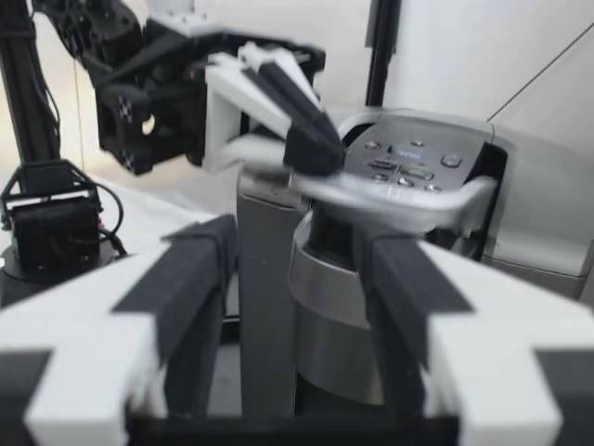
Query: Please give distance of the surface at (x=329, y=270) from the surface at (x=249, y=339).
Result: They're about 17.3 cm apart.
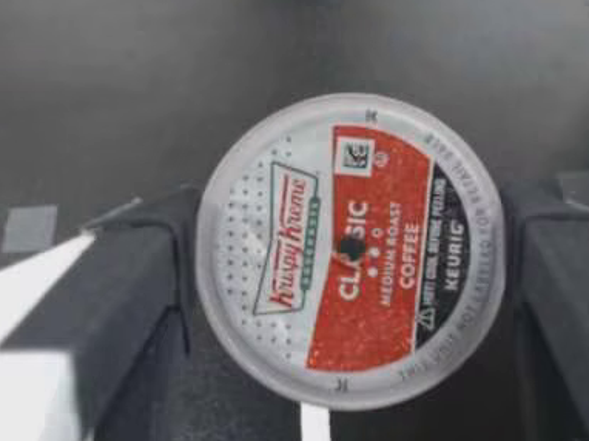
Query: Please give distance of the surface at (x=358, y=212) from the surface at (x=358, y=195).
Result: They're about 0.2 cm apart.
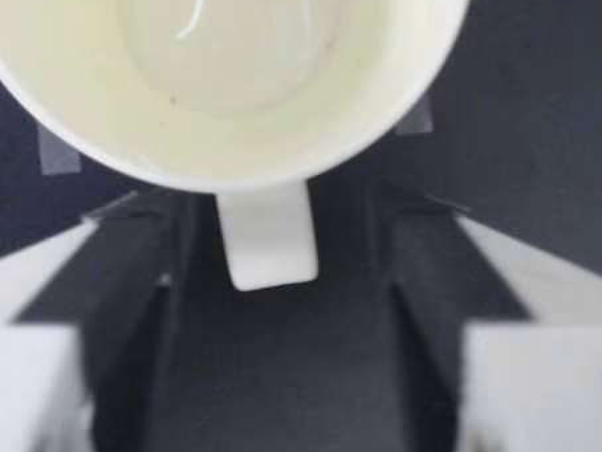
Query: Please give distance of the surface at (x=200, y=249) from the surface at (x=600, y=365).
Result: They're about 15.9 cm apart.
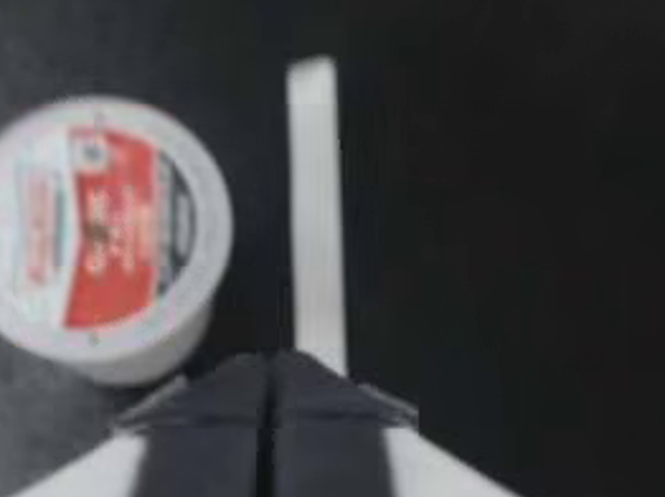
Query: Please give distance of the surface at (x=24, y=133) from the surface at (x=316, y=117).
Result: They're about 6.7 cm apart.
